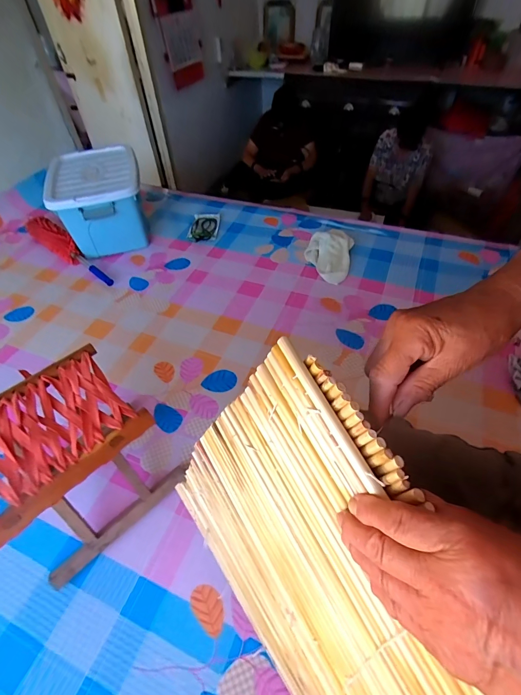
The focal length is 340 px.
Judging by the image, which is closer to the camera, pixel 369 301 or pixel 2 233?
pixel 369 301

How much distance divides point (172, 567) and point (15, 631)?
0.858ft

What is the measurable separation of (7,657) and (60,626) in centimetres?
8.1

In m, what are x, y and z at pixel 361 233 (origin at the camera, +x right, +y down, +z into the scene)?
(0.356, -0.401, 1.205)

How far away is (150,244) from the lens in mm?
1244

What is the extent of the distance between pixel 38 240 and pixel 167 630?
1235 millimetres

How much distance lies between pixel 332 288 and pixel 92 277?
77.7 centimetres

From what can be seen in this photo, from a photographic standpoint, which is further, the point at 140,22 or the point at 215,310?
the point at 140,22

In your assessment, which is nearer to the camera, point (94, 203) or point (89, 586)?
point (89, 586)

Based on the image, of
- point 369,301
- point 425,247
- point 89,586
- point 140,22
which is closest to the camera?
point 89,586

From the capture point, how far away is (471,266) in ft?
3.50

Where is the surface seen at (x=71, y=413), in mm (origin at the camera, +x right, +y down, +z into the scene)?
(-307, 107, 557)

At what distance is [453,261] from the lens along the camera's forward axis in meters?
1.08

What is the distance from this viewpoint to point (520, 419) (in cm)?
77.8

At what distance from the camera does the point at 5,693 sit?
521 mm

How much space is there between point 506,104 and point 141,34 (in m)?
1.79

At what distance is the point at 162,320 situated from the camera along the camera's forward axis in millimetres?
1028

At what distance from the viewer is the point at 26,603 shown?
1.937 feet

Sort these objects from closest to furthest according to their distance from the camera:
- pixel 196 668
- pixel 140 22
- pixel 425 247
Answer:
pixel 196 668 < pixel 425 247 < pixel 140 22

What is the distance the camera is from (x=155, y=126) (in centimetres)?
196.1

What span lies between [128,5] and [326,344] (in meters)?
1.94

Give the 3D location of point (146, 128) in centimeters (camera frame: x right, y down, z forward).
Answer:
(-64.0, -122.3, 192.3)

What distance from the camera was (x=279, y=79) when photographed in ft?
6.91
